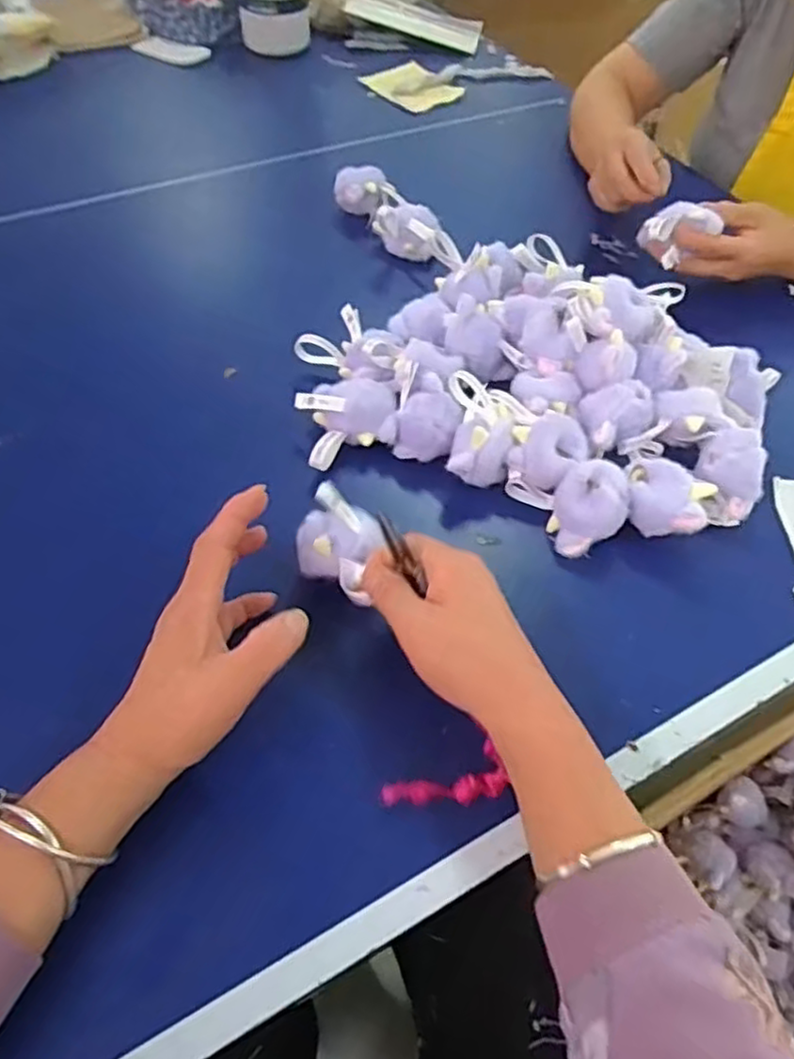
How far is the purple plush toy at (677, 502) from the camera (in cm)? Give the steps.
Endpoints: (628, 490), (717, 490)
True span: about 6.3 cm
Apparent span = 717 - 628 = 89 px
Focal length: about 710 px
Depth = focal length * true span / apparent span = 710 * 6.3 / 89 = 50.3 cm
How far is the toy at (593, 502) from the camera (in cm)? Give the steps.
Endpoints: (581, 461), (581, 556)
True span: about 6.7 cm
Apparent span = 556 - 461 = 95 px
Depth = focal length * true span / apparent span = 710 * 6.7 / 95 = 50.1 cm
